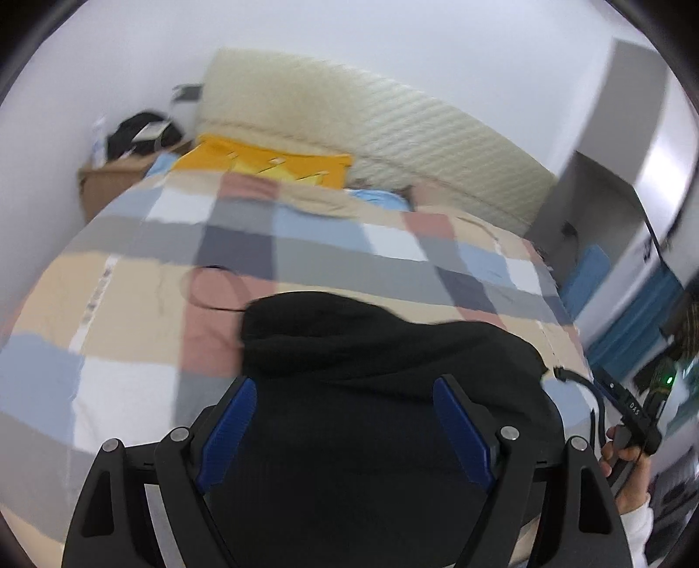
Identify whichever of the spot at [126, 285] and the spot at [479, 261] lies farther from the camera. spot at [479, 261]
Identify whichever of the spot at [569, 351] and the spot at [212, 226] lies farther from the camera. spot at [569, 351]
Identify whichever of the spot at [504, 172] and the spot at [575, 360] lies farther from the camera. spot at [504, 172]
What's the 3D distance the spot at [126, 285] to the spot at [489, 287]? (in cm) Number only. 91.5
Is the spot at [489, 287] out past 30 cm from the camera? yep
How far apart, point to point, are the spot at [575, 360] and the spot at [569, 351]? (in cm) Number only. 3.7
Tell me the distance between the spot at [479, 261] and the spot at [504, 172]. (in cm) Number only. 55.1
